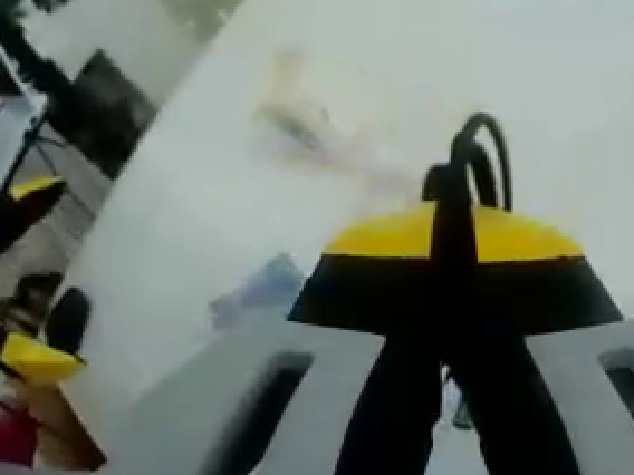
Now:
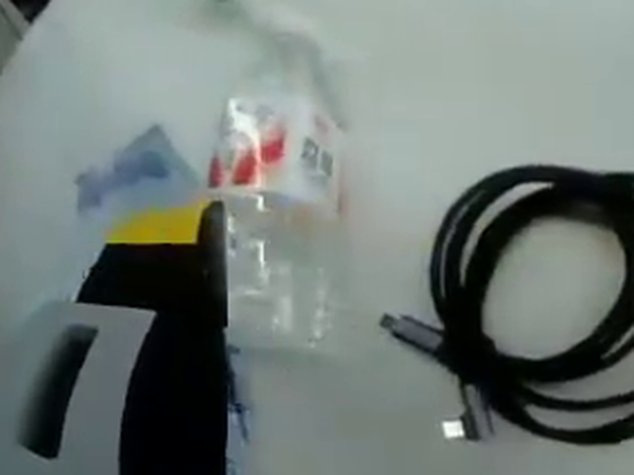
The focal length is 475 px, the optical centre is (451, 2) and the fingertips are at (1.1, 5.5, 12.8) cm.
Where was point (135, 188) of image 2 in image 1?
[270, 305]
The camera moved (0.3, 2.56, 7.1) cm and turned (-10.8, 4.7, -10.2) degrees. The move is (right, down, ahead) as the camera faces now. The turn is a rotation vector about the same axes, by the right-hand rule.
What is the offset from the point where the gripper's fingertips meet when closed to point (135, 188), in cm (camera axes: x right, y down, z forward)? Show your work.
Match in image 1: (270, 305)
Lens distortion: too large to triangulate
Depth by eye ≈ 22.0 cm
Right of the camera ≈ -18.9 cm
Down from the camera ≈ 11.1 cm
From the fingertips = (right, down, depth) - fingertips = (-18.9, 11.1, 22.0) - (1.1, 5.5, 12.8) = (-20.0, 5.6, 9.2) cm
Between the fingers? no
